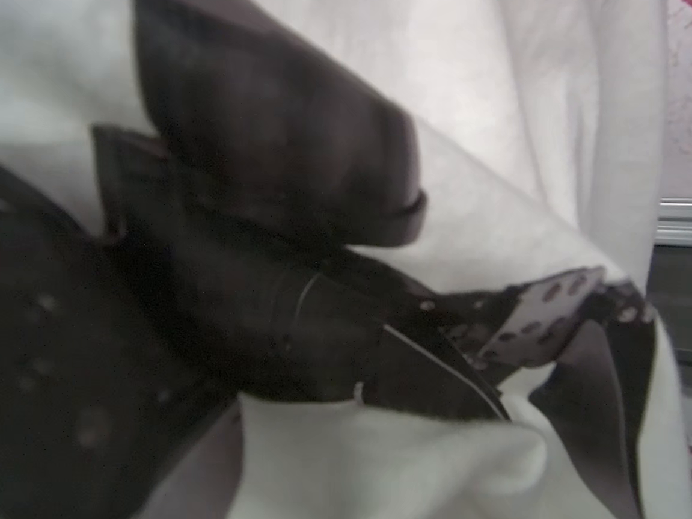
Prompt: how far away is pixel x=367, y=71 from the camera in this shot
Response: 8.1 cm.

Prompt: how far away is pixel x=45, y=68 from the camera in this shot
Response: 6.0 cm.

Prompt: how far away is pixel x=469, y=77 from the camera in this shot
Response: 8.3 cm.

